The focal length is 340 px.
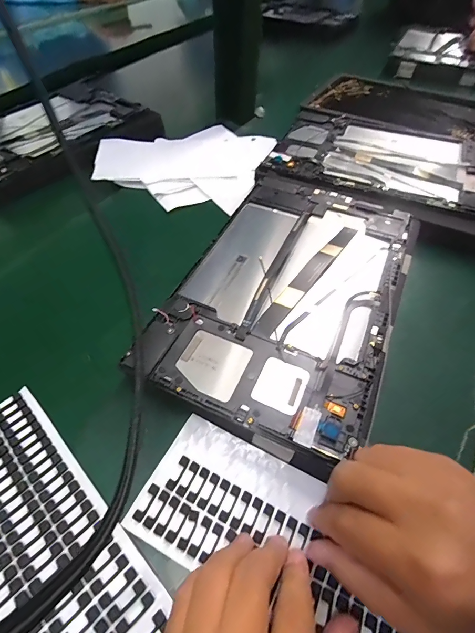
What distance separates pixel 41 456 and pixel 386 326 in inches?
9.31

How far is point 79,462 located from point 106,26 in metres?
1.187

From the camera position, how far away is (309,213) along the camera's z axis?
307mm

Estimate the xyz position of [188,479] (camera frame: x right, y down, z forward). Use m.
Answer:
(-0.028, 0.095, 0.200)

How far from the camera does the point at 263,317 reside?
24.2 cm

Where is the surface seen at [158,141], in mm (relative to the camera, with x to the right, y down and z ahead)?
(-97, -216, 423)

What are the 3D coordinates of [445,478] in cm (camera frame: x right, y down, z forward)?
(9.3, 7.2, 15.2)

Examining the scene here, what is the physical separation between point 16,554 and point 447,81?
2.594 ft

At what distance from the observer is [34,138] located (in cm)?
41.8

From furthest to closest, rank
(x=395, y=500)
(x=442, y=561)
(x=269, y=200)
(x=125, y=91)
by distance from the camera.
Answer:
(x=125, y=91) > (x=269, y=200) > (x=395, y=500) > (x=442, y=561)

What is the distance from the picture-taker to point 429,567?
0.403 ft

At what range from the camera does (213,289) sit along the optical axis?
0.258 metres

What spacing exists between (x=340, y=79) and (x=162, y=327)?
0.513 metres

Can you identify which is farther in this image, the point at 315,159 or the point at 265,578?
the point at 315,159

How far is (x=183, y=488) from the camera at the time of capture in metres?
0.196

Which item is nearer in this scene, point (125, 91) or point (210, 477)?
point (210, 477)

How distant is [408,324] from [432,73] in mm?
532

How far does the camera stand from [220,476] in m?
0.201

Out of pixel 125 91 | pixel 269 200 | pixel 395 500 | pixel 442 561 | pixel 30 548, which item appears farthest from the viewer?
pixel 125 91

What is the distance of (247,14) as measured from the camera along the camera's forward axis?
1.262ft

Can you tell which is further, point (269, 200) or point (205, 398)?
point (269, 200)

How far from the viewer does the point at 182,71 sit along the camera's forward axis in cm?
126.8

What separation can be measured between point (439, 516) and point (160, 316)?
0.607ft
